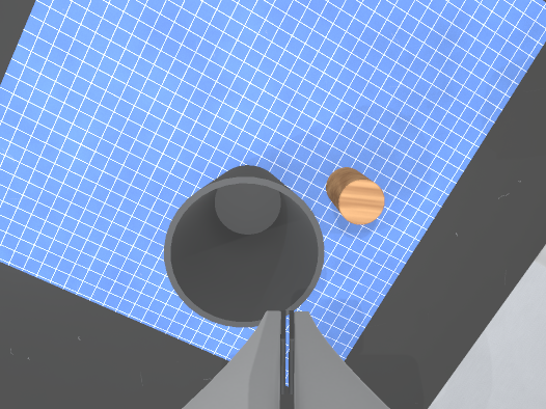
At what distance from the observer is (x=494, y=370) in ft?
3.767

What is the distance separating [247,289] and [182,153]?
0.108 metres

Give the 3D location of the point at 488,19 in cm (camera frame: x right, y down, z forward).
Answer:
(14.5, -12.5, 26.8)

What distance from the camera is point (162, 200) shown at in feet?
0.949

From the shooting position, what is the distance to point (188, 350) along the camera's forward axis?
1.049 ft

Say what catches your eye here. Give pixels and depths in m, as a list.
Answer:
- cylinder [355,195]: 0.247 m
- cup [244,248]: 0.274 m

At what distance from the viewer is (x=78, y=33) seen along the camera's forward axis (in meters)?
0.260

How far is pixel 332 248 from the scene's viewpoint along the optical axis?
0.304 meters

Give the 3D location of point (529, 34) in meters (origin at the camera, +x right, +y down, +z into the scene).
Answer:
(0.176, -0.116, 0.272)

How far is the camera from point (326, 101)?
277mm

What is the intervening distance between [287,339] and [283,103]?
179 millimetres

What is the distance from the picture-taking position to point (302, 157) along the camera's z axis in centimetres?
28.6

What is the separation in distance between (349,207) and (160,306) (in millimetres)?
161

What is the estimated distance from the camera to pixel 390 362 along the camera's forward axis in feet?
1.087
